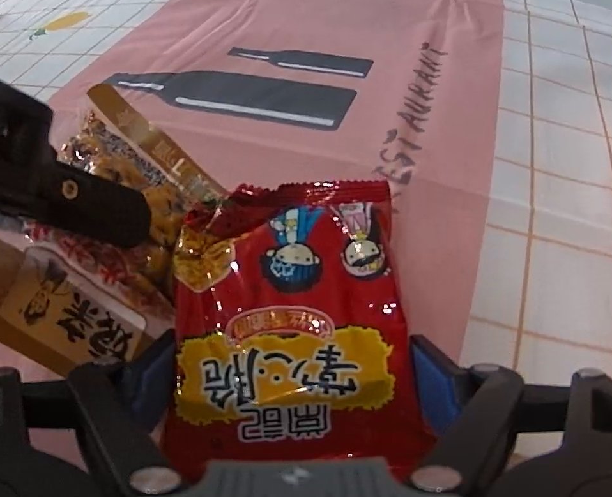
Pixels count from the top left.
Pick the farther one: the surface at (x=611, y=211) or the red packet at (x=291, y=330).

surface at (x=611, y=211)

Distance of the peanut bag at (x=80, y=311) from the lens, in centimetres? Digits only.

13.3

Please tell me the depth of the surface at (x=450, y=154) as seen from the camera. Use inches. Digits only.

9.2

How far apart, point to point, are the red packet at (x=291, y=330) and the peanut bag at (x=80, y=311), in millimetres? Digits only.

64

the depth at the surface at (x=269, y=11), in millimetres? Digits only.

359

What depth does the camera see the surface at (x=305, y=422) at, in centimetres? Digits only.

12.1

